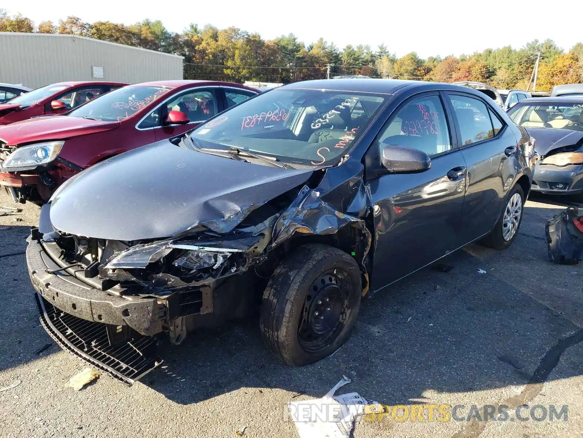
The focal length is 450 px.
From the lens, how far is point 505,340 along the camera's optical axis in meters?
3.20

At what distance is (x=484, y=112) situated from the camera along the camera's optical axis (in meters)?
4.33

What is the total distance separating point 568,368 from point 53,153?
16.2ft

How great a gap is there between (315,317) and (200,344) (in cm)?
81

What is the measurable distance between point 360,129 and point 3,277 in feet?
10.4

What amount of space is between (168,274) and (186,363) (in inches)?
34.9

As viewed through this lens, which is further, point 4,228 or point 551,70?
point 551,70

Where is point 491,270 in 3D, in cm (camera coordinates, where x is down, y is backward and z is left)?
(50, -444, -196)

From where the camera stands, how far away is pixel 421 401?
2.54 meters

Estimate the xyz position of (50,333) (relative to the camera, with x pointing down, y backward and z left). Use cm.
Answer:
(65, -258, 137)

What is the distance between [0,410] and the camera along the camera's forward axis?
7.69 ft

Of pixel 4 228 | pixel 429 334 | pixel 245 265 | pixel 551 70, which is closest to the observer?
pixel 245 265

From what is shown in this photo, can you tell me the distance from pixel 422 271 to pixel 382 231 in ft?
4.98

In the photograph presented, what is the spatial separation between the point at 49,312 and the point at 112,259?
839 millimetres

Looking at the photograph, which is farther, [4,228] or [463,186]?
[4,228]

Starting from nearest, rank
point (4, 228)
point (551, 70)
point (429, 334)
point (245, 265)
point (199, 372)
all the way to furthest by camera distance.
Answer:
point (245, 265), point (199, 372), point (429, 334), point (4, 228), point (551, 70)

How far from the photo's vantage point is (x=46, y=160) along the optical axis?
469 centimetres

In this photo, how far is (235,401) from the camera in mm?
2471

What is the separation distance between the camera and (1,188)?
21.9 feet

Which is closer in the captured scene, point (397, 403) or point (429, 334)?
point (397, 403)

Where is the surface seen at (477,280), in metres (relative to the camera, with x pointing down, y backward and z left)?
(0.57, -4.19, -1.72)

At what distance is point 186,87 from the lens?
237 inches

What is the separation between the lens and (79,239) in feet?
8.21
